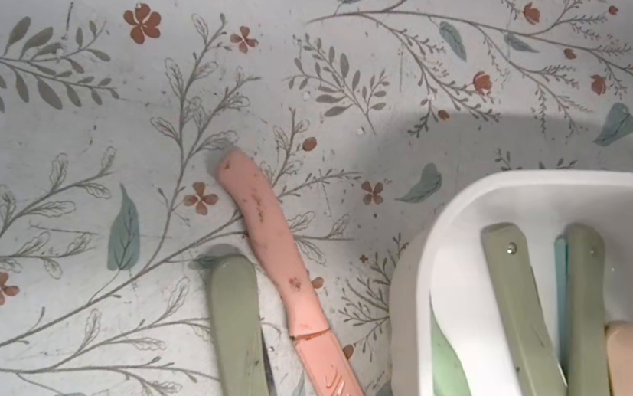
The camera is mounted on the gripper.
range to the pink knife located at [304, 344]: 23.4 cm
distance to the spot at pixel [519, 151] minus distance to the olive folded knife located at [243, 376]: 6.1 cm
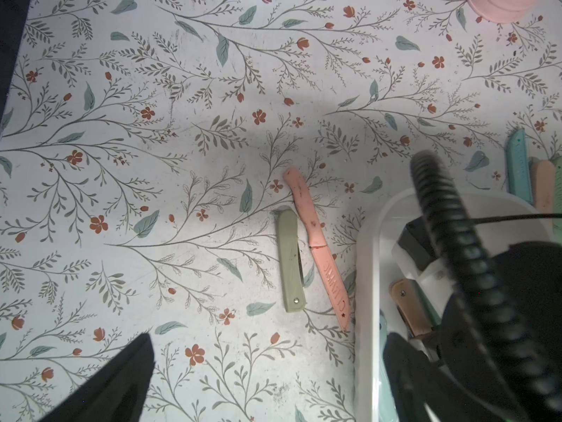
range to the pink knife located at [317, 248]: 25.8 cm
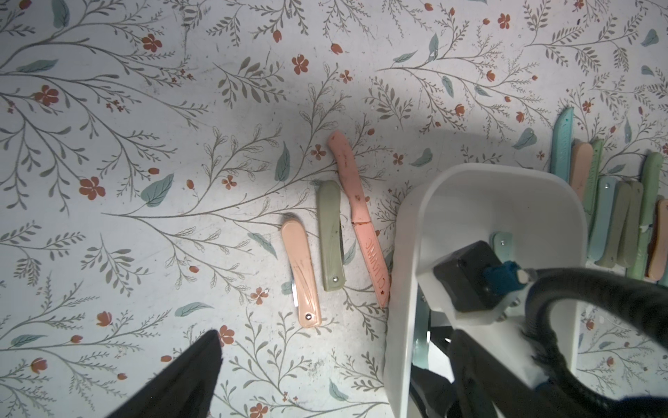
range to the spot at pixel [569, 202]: 20.8 cm
